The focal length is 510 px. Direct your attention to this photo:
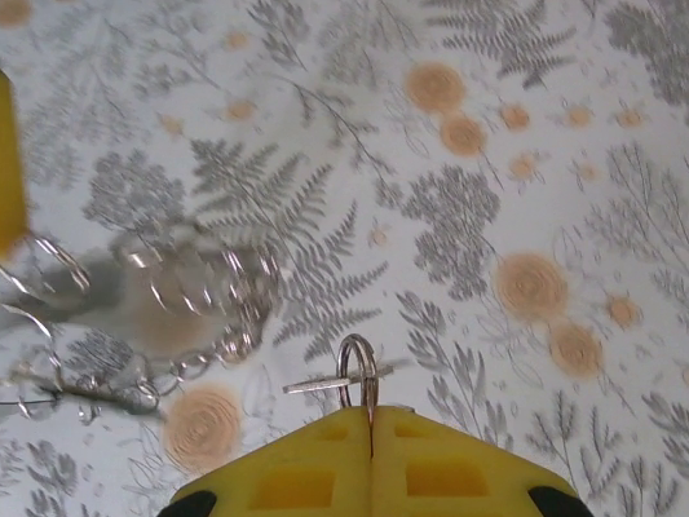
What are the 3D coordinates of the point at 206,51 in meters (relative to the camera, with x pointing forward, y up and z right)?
(0.344, 0.143, -0.095)

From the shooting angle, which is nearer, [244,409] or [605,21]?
[244,409]

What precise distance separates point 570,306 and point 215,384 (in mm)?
201

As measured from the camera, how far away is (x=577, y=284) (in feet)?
0.947

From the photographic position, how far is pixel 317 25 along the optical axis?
353 mm

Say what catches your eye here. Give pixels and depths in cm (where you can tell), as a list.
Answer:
- key (321,384): 26.9 cm
- wire keyring (140,306)

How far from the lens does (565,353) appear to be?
0.275 metres

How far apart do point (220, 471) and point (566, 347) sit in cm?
25.0

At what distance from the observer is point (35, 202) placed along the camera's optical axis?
0.306 meters

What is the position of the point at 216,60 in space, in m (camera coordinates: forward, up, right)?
(0.342, 0.135, -0.087)

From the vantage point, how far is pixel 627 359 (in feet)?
0.899

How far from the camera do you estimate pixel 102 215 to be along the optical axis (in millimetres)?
303

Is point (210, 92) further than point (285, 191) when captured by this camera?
Yes

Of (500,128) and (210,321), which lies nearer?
(210,321)

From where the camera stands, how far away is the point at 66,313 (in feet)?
0.928

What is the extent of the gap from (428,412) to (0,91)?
229 mm

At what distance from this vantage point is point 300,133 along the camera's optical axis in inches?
12.69

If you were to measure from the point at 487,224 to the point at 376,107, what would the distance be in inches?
4.17
